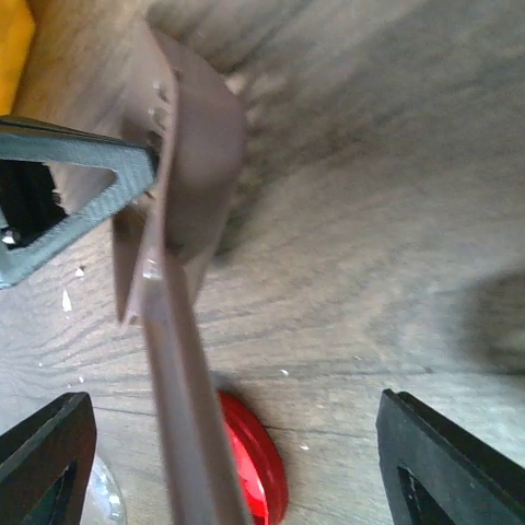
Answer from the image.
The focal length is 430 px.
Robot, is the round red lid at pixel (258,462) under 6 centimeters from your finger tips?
no
